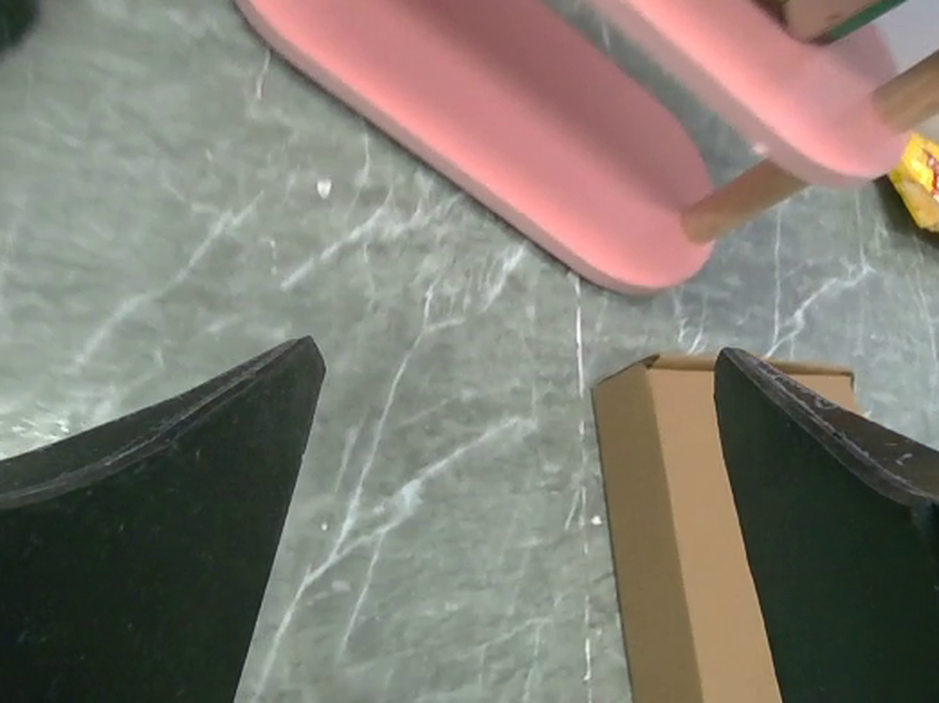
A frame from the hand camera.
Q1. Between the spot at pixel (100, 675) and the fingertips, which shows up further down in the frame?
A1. The spot at pixel (100, 675)

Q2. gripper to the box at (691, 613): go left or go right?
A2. Right

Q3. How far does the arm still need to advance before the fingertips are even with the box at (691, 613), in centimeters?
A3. 1.6 cm

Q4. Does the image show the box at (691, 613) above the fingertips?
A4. No

